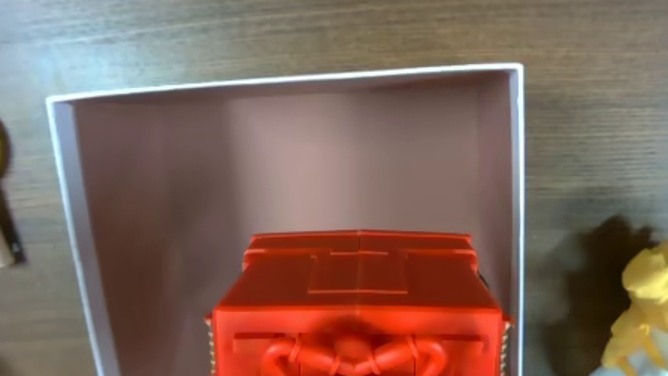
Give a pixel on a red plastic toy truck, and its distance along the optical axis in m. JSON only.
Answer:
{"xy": [357, 354], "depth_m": 0.069}

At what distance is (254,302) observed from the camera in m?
0.07

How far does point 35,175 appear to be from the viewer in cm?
30.9

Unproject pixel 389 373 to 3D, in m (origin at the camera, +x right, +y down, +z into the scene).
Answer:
(0.008, 0.028, 0.071)

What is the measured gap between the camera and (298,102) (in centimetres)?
28.5

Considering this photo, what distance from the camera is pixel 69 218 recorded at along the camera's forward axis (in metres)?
0.22

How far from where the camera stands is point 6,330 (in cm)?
32.7

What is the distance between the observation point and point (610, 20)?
0.856 ft

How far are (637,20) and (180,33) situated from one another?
0.26m

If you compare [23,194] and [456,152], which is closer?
[456,152]

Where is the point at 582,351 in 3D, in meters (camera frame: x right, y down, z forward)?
(0.156, 0.103, 0.288)

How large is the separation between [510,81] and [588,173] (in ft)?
0.40

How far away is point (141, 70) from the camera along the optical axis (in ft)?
0.96

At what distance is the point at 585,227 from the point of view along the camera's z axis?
0.28 metres

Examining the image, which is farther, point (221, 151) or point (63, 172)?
point (221, 151)

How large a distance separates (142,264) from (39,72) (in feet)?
0.44

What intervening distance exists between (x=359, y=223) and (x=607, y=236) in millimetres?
148

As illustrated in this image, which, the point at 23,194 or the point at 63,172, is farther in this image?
the point at 23,194
